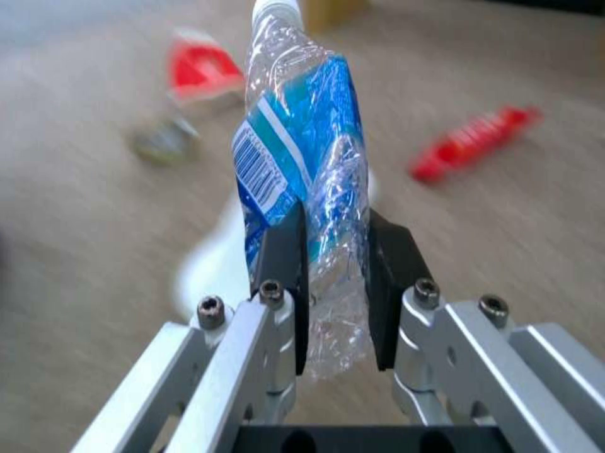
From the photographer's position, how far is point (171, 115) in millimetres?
523

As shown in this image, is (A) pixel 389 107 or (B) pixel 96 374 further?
(A) pixel 389 107

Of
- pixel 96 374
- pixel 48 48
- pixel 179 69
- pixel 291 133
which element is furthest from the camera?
pixel 48 48

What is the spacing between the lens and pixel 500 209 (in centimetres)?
38.8

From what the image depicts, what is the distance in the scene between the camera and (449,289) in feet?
1.03

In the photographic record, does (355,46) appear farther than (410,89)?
Yes

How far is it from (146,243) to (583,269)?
0.49m

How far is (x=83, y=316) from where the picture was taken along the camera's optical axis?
0.956 ft

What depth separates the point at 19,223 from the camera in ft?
1.20

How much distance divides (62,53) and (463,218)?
2.782 feet

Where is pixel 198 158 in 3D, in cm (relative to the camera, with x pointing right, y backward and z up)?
(-15.2, -45.0, 7.6)

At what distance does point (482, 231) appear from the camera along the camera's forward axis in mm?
364

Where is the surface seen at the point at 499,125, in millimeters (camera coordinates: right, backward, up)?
(306, -470, 119)

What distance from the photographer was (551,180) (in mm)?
424

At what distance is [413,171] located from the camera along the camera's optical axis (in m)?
0.43

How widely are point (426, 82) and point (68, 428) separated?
673 mm

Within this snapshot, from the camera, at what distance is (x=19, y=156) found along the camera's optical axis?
45.0 centimetres

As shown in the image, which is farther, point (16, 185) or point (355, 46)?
point (355, 46)

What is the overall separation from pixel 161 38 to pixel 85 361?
0.68m

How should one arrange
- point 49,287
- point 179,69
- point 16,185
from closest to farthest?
point 49,287 → point 16,185 → point 179,69

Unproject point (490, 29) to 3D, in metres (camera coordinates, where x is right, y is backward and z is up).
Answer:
(0.531, -0.851, 0.419)

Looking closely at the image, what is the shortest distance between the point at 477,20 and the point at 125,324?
1067mm

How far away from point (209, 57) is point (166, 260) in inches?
13.71
